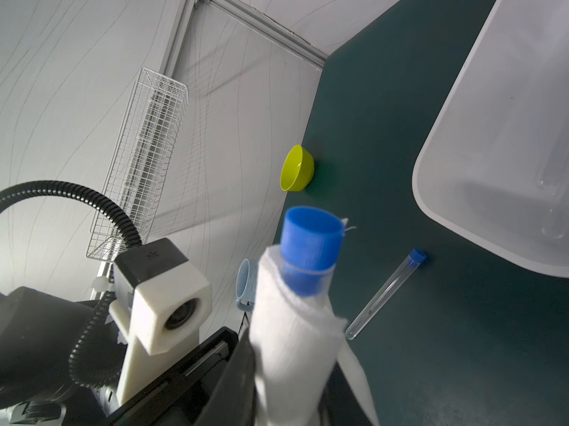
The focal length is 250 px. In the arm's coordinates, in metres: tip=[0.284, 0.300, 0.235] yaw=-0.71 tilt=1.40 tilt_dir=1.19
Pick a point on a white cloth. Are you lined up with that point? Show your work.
White cloth: at (287, 394)
Going straight down, the gripper lands at: (555, 391)
Offset right in the picture ≈ 0.019 m (measured in the arm's xy plane; from this camera angle, the point appears left of the landing spot)
Offset up in the picture ≈ -0.017 m
Picture right, in the arm's axes = (cos(yaw), sin(yaw)) = (cos(-0.71), sin(-0.71)) = (0.758, -0.652)
Picture up, in the arm's axes = (-sin(yaw), cos(yaw)) = (0.652, 0.758)
Move = offset right · picture right + offset up · picture up = 0.019 · (0.758, -0.652) + (-0.017) · (0.652, 0.758) = (0.003, -0.025) m
Goal = tip + move = (0.284, 0.300) + (0.003, -0.025) = (0.287, 0.275) m
Distance to move = √(0.003² + (-0.025)²) = 0.025 m
Lined up (within 0.02 m)? 0.025 ≥ 0.02, so no
